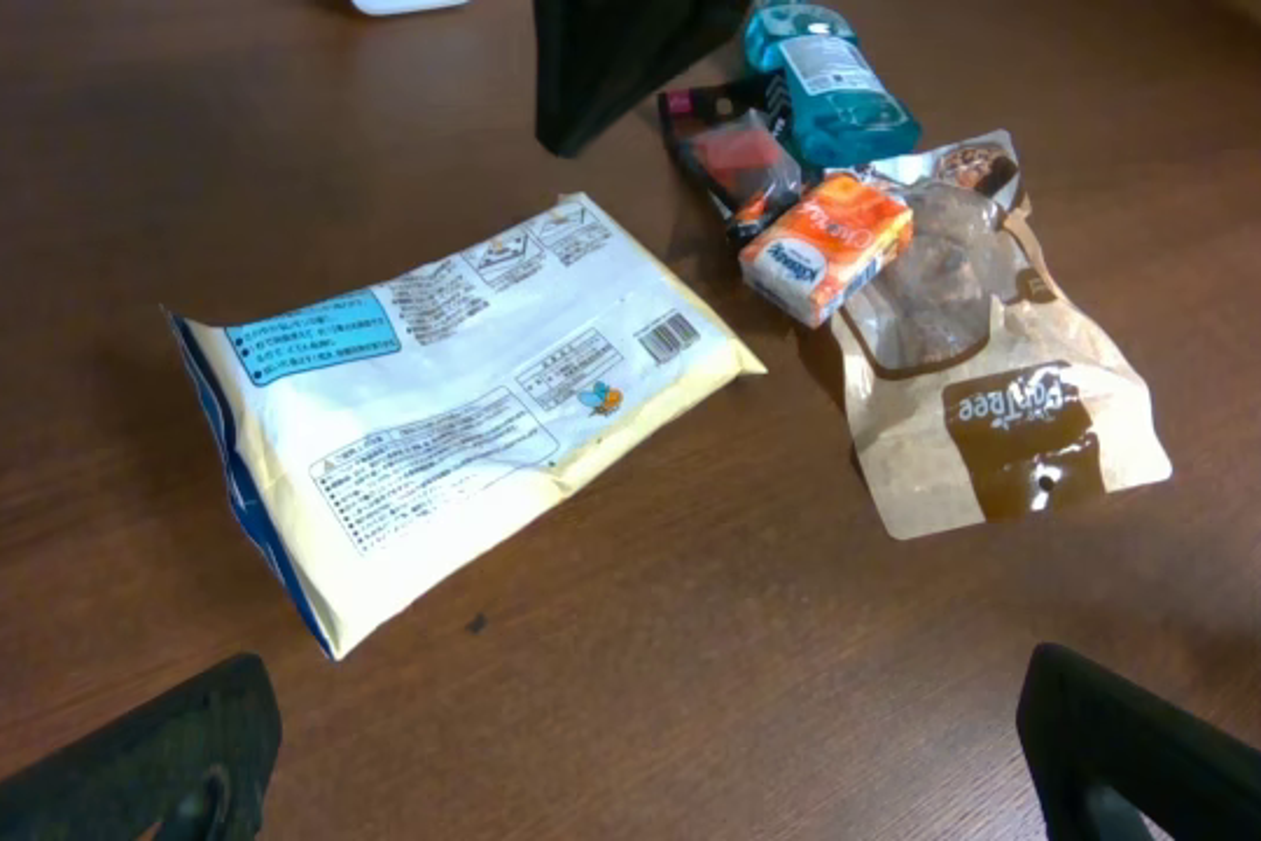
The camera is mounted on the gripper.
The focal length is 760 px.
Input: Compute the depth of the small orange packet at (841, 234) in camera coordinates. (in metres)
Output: 0.376 m or so.
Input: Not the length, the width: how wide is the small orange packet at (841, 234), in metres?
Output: It measures about 0.053 m.
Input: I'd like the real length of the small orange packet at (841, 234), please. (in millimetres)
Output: Roughly 80 mm.
